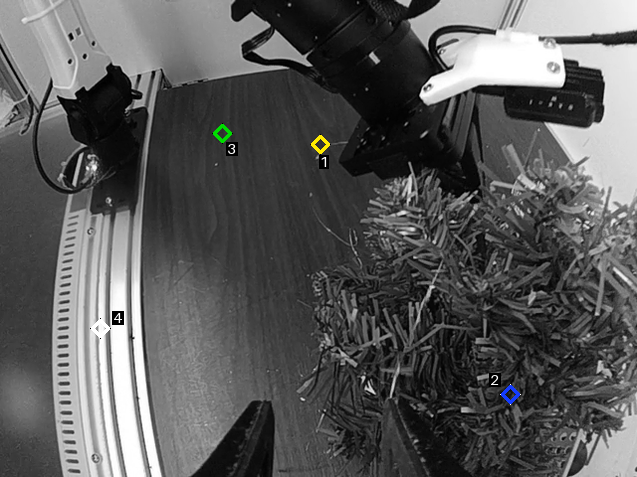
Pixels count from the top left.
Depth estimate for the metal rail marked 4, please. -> 12.3 inches
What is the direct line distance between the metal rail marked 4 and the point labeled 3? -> 12.2 inches
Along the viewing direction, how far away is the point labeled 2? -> 4.1 inches
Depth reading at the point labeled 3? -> 18.0 inches
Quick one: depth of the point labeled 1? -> 18.0 inches
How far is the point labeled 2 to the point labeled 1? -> 16.0 inches
